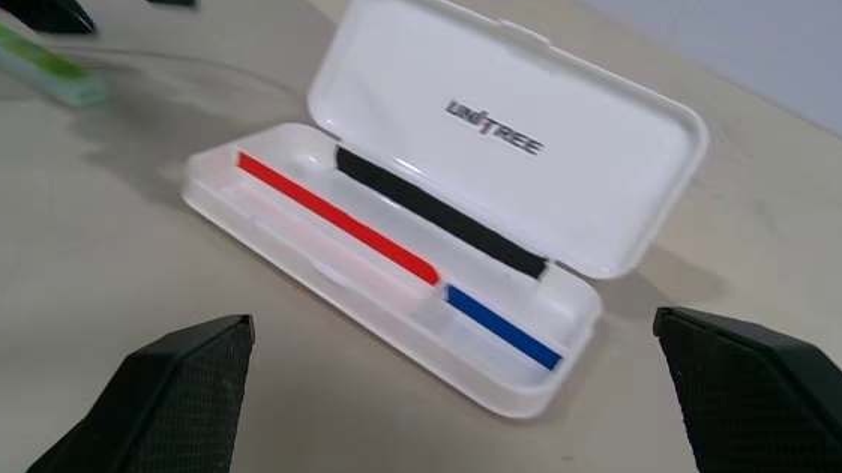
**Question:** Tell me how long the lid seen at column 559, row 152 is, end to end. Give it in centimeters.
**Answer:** about 19.1cm

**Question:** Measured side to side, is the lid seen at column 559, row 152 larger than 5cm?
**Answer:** yes

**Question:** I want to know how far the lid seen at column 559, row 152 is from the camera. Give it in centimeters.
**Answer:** about 27.6cm

